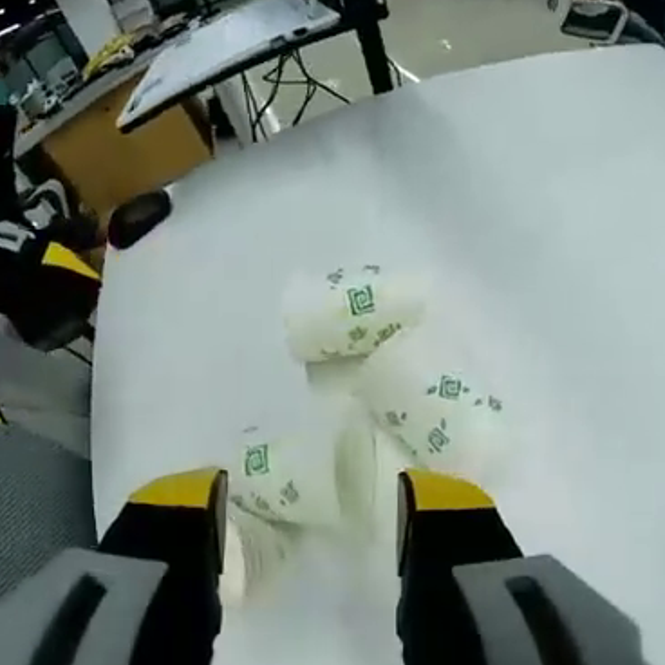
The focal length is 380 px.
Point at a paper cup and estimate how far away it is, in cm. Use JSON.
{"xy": [340, 313], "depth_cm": 23.8}
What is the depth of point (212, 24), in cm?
54.2
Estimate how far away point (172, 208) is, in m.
0.470
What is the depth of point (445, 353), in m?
0.195
